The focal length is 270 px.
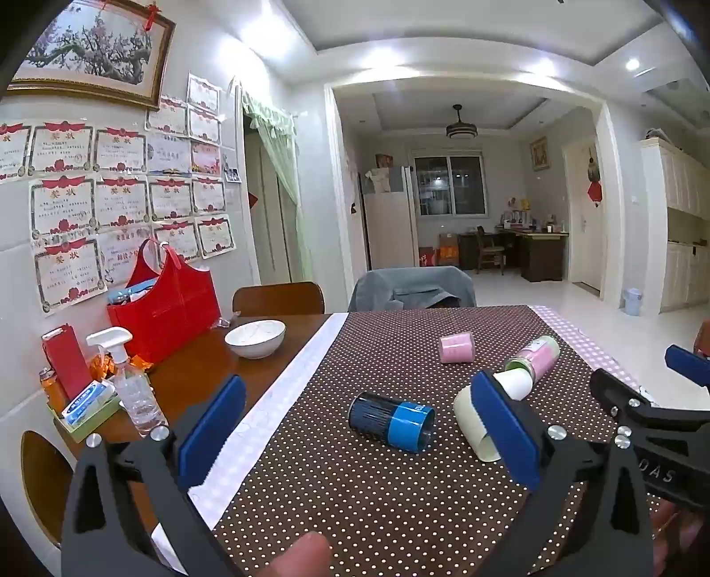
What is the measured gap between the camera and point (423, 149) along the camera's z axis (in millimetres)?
4391

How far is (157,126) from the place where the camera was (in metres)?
0.763

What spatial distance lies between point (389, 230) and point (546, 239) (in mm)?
2354

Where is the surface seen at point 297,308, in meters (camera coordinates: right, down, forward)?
(-0.240, 0.042, 1.095)

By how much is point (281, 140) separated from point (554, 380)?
231.1 centimetres

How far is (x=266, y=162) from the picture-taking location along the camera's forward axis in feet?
7.202

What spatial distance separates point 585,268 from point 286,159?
407.1 centimetres

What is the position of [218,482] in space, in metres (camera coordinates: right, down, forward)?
(-0.192, 0.258, 0.282)

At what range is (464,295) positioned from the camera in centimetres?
103.6

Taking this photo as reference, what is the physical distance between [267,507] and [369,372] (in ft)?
1.136

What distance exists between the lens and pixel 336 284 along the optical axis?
259.9 centimetres

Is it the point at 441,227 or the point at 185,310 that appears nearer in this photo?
the point at 185,310

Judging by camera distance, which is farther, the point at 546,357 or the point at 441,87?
the point at 441,87

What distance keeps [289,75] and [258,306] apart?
228.7 centimetres

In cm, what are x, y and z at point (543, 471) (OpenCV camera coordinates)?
(5.3, 5.0, 5.2)

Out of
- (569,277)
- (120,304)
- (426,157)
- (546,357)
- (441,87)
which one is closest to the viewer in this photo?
(546,357)

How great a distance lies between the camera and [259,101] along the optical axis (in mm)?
1532

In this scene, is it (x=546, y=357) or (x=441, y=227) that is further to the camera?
(x=441, y=227)

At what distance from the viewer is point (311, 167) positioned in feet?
7.601

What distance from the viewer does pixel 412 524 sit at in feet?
0.711

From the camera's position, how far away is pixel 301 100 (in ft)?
7.032

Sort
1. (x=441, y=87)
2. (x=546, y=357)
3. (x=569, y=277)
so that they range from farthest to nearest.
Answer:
(x=569, y=277)
(x=441, y=87)
(x=546, y=357)

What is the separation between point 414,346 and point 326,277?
2.013 metres
